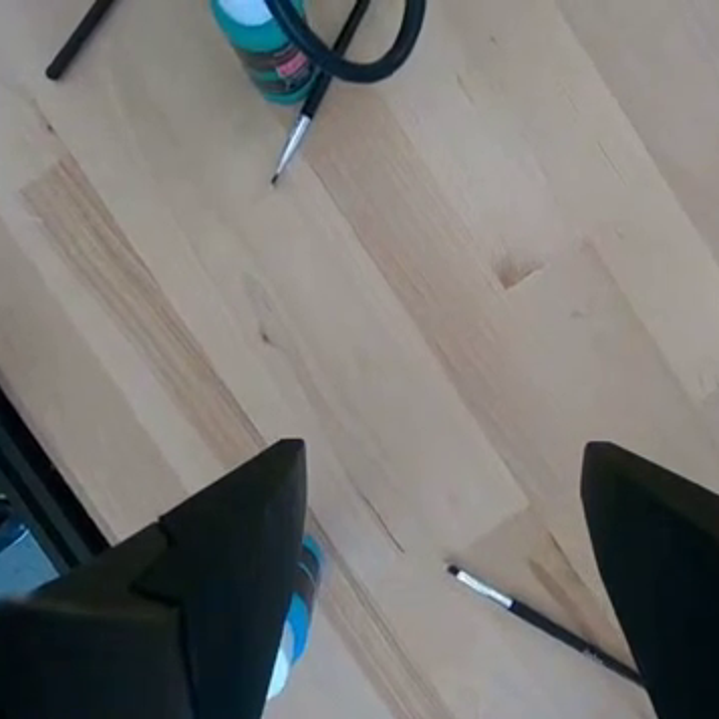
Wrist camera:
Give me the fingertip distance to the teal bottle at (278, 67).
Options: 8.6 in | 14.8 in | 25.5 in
8.6 in
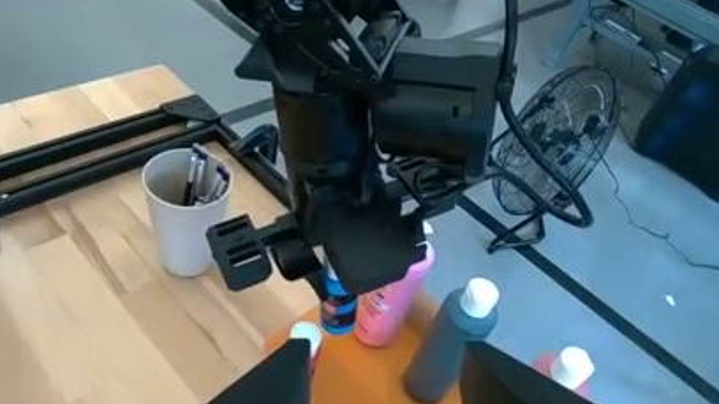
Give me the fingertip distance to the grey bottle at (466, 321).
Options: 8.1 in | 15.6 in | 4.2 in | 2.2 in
15.6 in
